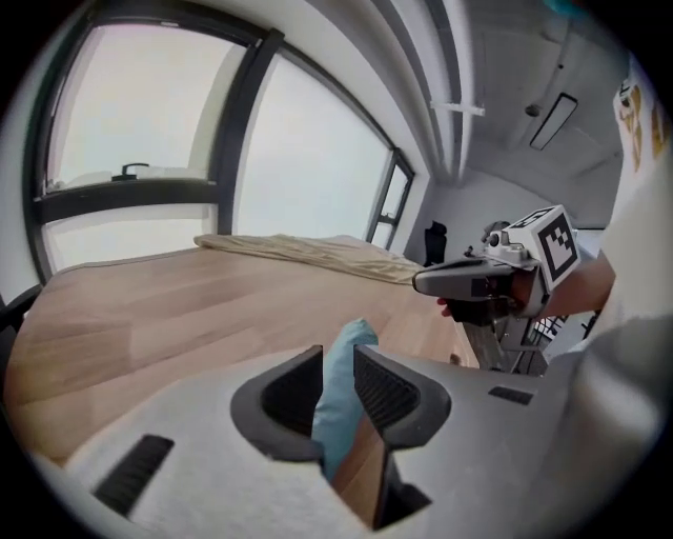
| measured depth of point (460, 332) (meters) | 0.346 |
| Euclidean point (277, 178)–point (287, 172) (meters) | 0.086 |
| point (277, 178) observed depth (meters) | 0.856 |
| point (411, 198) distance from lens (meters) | 2.438 |
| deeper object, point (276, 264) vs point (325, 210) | point (325, 210) |
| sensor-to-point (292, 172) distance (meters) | 0.915 |
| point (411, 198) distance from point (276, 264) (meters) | 2.733 |
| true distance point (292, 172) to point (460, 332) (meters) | 1.149 |
